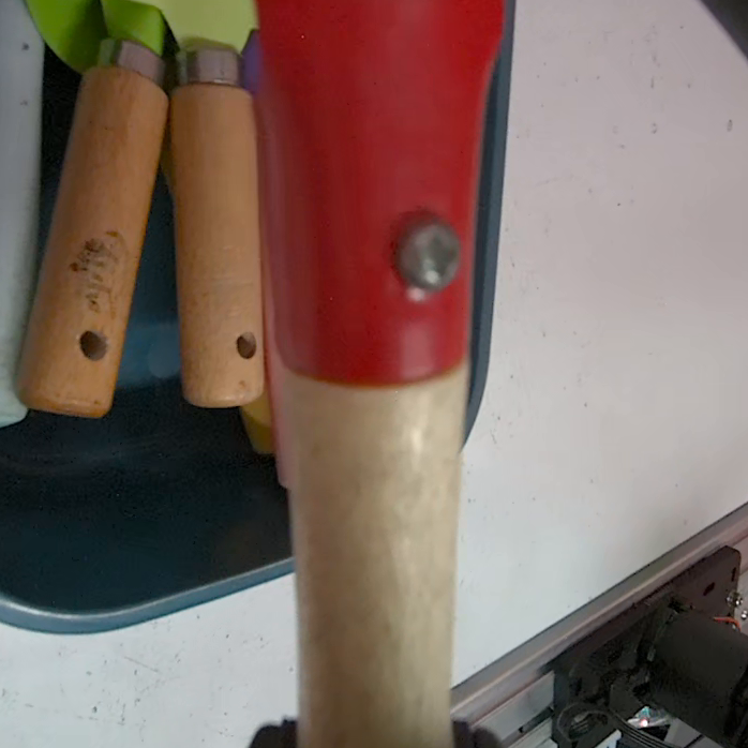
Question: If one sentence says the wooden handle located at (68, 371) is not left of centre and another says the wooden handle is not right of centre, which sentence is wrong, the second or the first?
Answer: the first

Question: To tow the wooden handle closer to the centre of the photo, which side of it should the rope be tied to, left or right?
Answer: right

